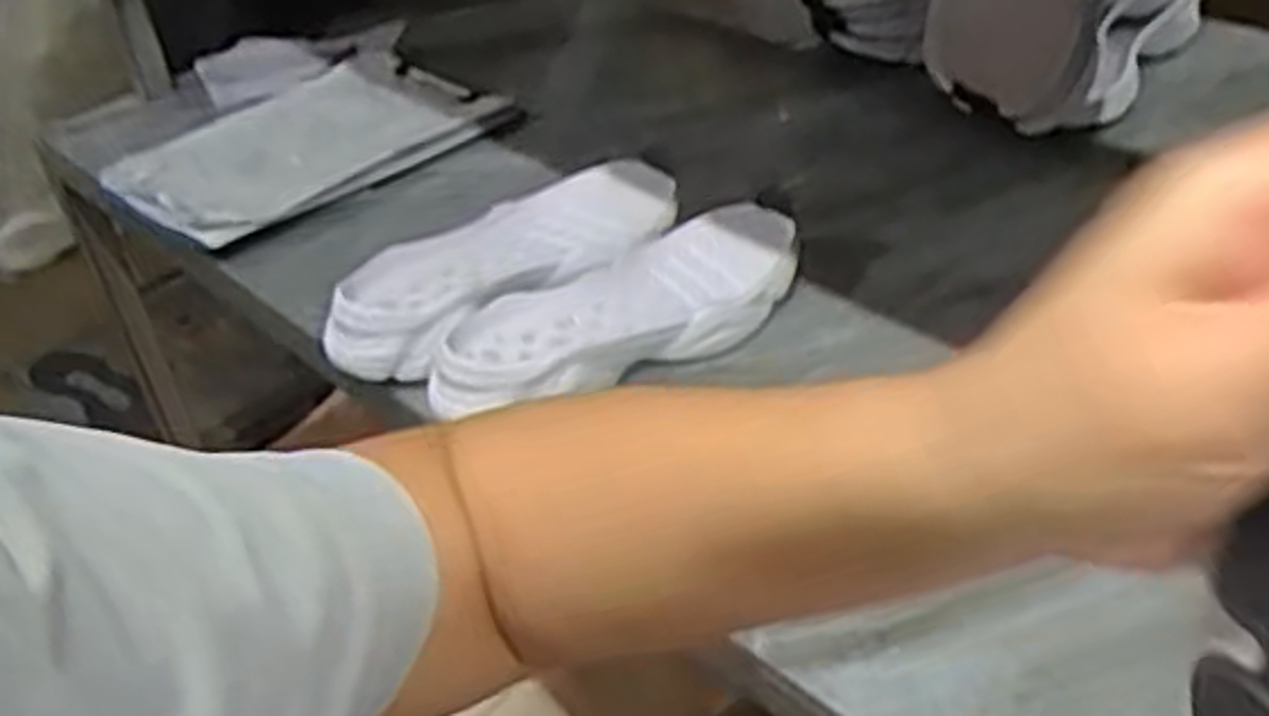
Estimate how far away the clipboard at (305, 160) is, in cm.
109.9
